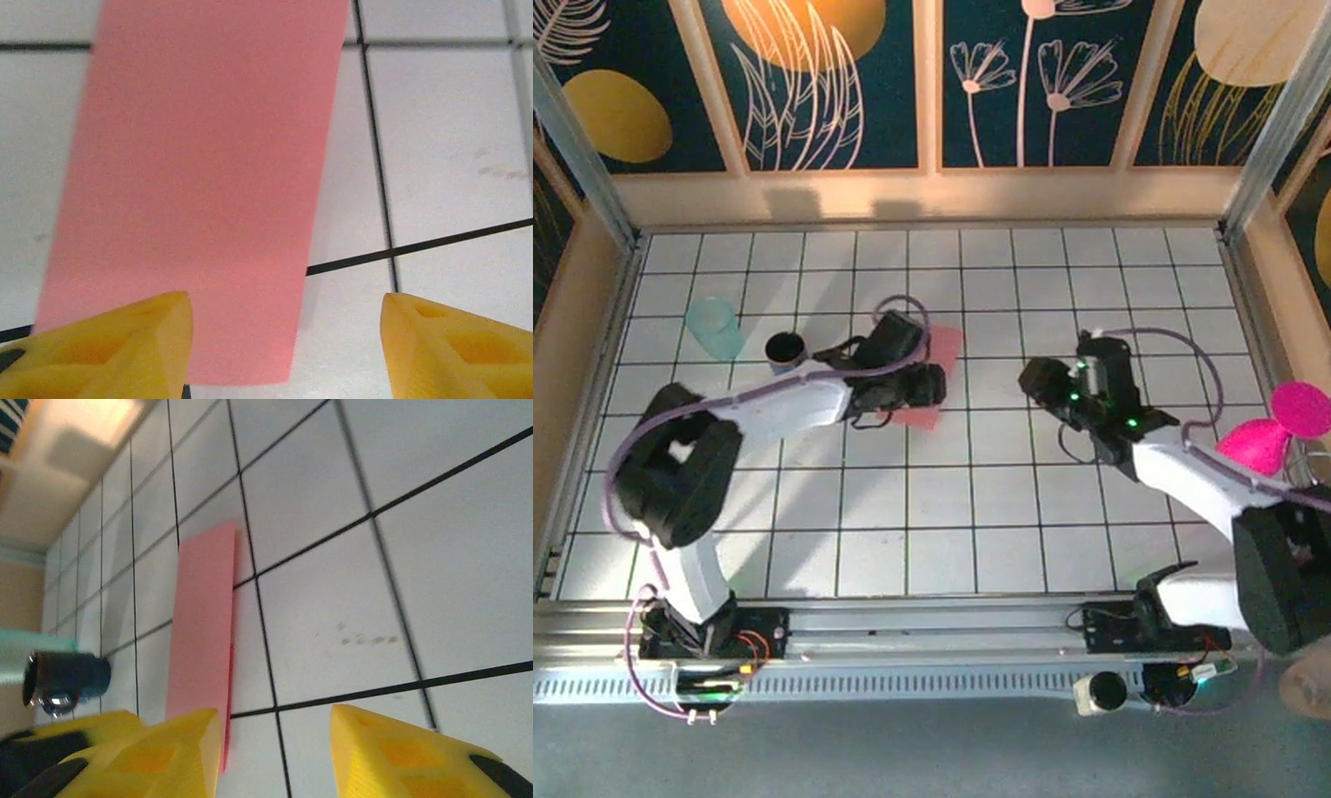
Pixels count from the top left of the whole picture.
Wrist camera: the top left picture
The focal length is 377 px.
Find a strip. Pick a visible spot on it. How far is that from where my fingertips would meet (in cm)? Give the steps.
Where the fingertips would meet: pixel (285, 310), depth ≈ 9.4 cm
Strip: pixel (206, 162), depth ≈ 15.3 cm
Ahead = object depth - fingertip depth = 15.3 - 9.4 = 5.9 cm
Right of the fingertips ≈ -3.1 cm
Down from the fingertips ≈ -3.9 cm
Distance = √(ahead² + right² + down²) = √(5.9² + (-3.1)² + (-3.9)²) = 7.7 cm
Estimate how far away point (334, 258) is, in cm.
16.8
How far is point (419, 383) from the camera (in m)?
0.070
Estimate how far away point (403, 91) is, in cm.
18.6
